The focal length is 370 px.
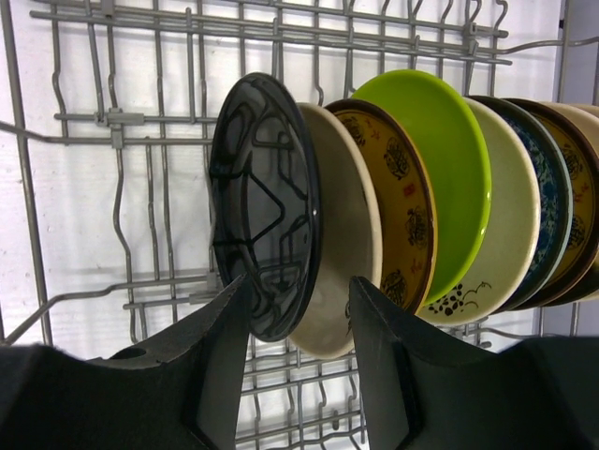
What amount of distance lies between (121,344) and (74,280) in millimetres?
57

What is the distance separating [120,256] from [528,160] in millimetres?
262

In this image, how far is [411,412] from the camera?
64 millimetres

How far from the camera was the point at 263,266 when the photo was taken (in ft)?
0.699

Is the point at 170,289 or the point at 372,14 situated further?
the point at 372,14

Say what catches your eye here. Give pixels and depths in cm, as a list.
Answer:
- dish rack [94, 117]: 24.0 cm
- lime green plate [440, 159]: 19.9 cm
- black plate [262, 202]: 20.8 cm
- yellow patterned plate [398, 206]: 20.4 cm
- beige plate [346, 216]: 18.9 cm

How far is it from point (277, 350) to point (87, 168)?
0.645ft

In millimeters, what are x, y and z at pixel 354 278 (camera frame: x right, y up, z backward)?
(19, -19, -139)

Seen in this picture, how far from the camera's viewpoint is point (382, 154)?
210 mm

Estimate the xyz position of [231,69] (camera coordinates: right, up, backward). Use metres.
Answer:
(-0.053, 0.115, -0.267)

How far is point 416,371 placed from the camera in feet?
0.203

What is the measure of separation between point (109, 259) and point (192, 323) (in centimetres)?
19.7

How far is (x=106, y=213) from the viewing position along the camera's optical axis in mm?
254

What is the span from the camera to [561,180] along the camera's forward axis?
0.197 metres

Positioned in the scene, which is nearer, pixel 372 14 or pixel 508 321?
pixel 372 14

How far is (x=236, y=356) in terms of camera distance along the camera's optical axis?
0.109 m

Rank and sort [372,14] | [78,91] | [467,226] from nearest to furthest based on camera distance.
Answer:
[467,226], [78,91], [372,14]

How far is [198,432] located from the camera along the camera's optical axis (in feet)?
0.235
